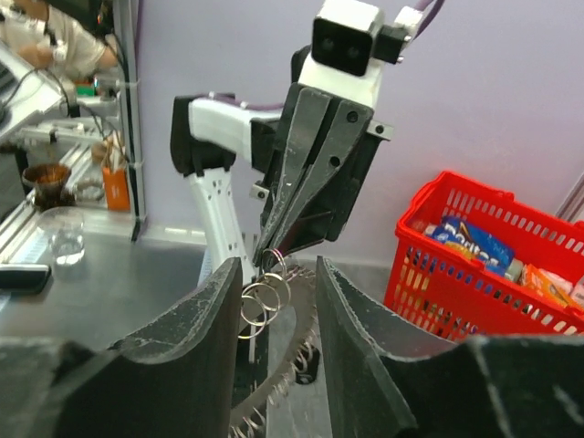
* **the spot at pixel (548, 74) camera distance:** 77.8 cm.
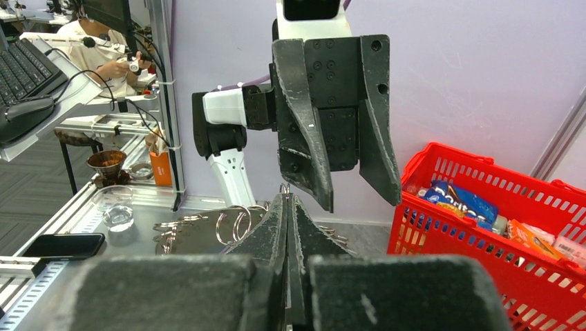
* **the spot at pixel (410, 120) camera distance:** 78.2 cm.
